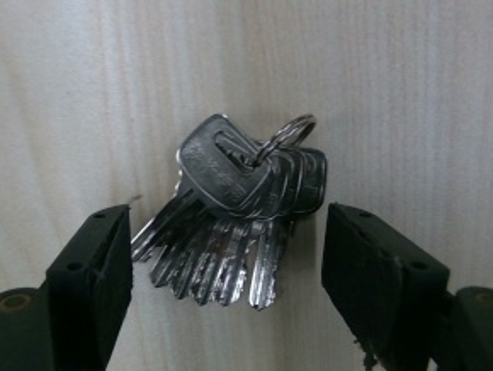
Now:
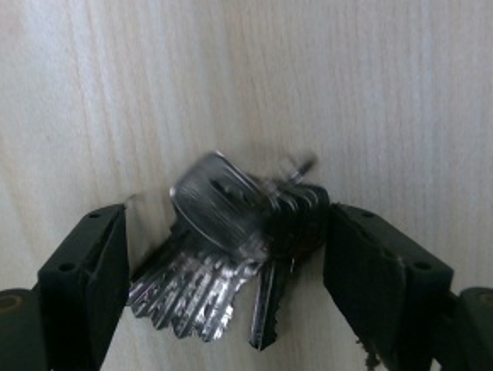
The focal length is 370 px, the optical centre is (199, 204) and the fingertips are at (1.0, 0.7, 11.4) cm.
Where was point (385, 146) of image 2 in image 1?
[388, 118]
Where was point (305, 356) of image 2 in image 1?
[300, 324]
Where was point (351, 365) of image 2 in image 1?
[344, 335]
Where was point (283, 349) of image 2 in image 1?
[279, 313]
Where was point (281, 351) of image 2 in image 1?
[277, 315]
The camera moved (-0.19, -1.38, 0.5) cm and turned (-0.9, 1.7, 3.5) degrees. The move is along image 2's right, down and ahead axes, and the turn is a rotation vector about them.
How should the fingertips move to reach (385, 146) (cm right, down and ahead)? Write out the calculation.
Same point in image 1: (388, 118)
Lens distortion: small
Corrected for the turn = (388, 118) rotated by (0.9, -1.7, -3.5) degrees = (369, 102)
Shift in y = 102 - 146 = -44 px
Pixels from centre = 102 - 204 = -102 px
Depth = (focal length * move down - pixels from centre * move ahead) / shift = (370 * (-1.38) - (-102) * 0.5) / (-44) = (-510.6 - (-51)) / (-44) = -459.6 / (-44) = 10.4 cm
Right of the camera = (x - centre x) * depth / focal length = (385 - 199) * 10.4 / 370 = 5.2 cm
Down from the camera = (y - centre y) * depth / focal length = (146 - 204) * 10.4 / 370 = -1.6 cm
From the fingertips = (right, down, depth) - fingertips = (5.2, -1.6, 10.4) - (1.0, 0.7, 11.4) = (4.2, -2.3, -1.0) cm
Would closing now pinch that exact spot? no
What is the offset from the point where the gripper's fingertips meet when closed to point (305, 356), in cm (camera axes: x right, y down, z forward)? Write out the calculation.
Same point in image 1: (300, 324)
Lens distortion: small
Corrected for the turn = (300, 324) rotated by (0.9, -1.7, -3.5) degrees = (295, 311)
Shift in y = 311 - 356 = -45 px
Pixels from centre = 311 - 204 = 107 px
Depth = (focal length * move down - pixels from centre * move ahead) / shift = (370 * (-1.38) - 107 * 0.5) / (-45) = (-510.6 - 53.5) / (-45) = -564.1 / (-45) = 12.5 cm
Right of the camera = (x - centre x) * depth / focal length = (305 - 199) * 12.5 / 370 = 3.6 cm
Down from the camera = (y - centre y) * depth / focal length = (356 - 204) * 12.5 / 370 = 5.1 cm
From the fingertips = (right, down, depth) - fingertips = (3.6, 5.1, 12.5) - (1.0, 0.7, 11.4) = (2.6, 4.4, 1.1) cm
Would closing now pinch that exact spot? no
